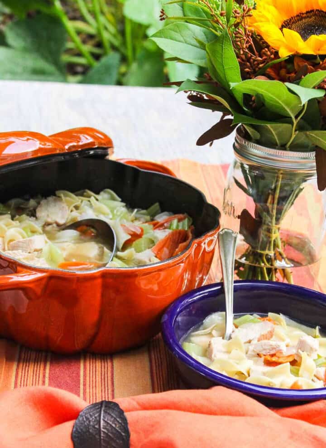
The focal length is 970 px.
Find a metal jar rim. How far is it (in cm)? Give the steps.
Location: (272, 155)
Endpoints: (233, 145), (315, 167)
Apparent span = √((315 − 233)² + (167 − 145)²) = 85 px
Real span ≈ 9.0 cm
Depth = focal length × real span / apparent span = 970 × 9.0 / 85 = 102.7 cm
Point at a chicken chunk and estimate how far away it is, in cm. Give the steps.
Location: (255, 331)
Endpoints: (231, 335), (274, 329)
Apparent span = √((274 − 231)² + (335 − 329)²) = 43 px
Real span ≈ 4.3 cm
Depth = focal length × real span / apparent span = 970 × 4.3 / 43 = 97.0 cm
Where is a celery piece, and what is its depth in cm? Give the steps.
Location: (245, 320)
Endpoints: (233, 321), (258, 318)
Apparent span = √((258 − 233)² + (321 − 318)²) = 25 px
Real span ≈ 2.6 cm
Depth = focal length × real span / apparent span = 970 × 2.6 / 25 = 100.9 cm
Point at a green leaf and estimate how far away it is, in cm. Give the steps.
Location: (272, 96)
Endpoints: (233, 85), (301, 108)
Apparent span = √((301 − 233)² + (108 − 85)²) = 72 px
Real span ≈ 7.0 cm
Depth = focal length × real span / apparent span = 970 × 7.0 / 72 = 94.3 cm
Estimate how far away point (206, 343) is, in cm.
97.6
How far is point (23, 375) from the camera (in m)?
0.97
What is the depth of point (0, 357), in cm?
99.3
